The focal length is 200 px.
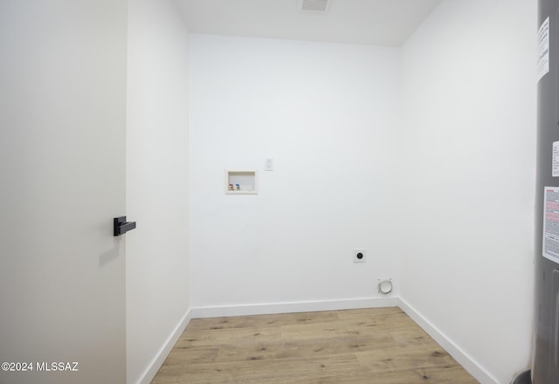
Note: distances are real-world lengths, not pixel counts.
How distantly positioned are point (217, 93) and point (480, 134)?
1903 mm

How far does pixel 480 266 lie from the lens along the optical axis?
1.20 meters

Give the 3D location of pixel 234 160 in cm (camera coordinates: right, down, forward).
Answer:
(-40, -28, 181)

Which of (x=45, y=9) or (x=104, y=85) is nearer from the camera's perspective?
(x=45, y=9)

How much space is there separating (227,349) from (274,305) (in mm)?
523

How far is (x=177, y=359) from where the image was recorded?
1341 mm

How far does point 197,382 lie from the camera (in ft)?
3.85

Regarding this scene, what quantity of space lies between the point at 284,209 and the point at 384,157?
107cm

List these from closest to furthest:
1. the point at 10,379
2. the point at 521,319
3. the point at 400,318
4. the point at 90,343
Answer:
the point at 10,379, the point at 90,343, the point at 521,319, the point at 400,318

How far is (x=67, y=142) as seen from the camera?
629 millimetres

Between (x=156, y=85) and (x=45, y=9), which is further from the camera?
(x=156, y=85)

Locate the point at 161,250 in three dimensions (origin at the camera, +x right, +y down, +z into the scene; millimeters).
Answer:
(-770, 378, 1324)

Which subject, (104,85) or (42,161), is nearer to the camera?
(42,161)

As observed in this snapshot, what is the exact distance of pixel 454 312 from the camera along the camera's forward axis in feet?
4.48

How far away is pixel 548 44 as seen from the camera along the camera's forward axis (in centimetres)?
45

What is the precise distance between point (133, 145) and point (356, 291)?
6.85ft

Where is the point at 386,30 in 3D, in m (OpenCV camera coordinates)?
(0.91, -1.38, 1.74)

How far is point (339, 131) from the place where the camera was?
6.21 ft

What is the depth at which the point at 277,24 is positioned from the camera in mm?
1655

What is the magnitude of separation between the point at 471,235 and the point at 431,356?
2.81 feet

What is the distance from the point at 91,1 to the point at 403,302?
2.72 metres

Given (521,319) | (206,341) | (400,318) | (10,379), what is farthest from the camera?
(400,318)

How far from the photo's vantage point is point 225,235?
1813 mm
